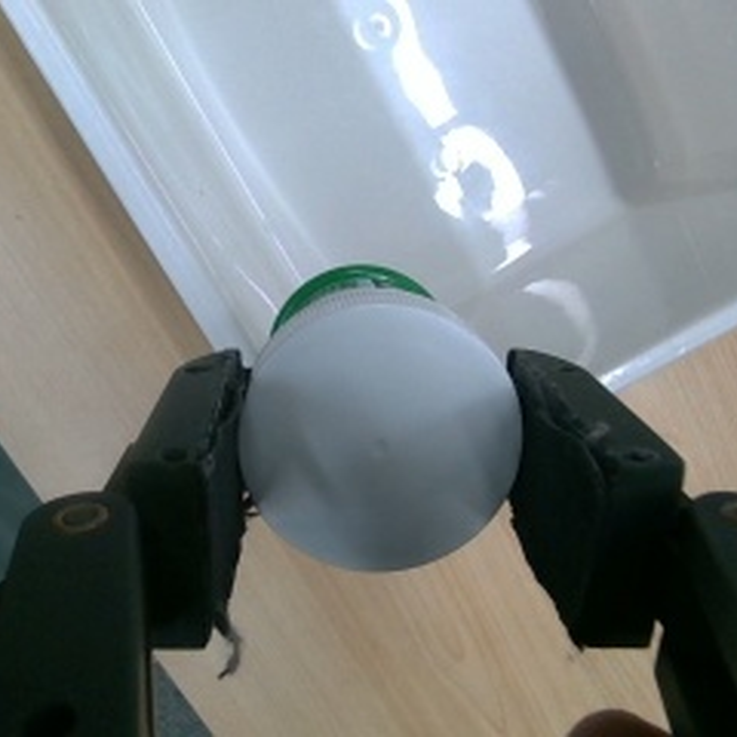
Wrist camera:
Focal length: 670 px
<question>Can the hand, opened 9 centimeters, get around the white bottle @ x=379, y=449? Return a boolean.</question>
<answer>True</answer>
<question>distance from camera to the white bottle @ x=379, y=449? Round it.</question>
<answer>It's 9 centimeters away.</answer>
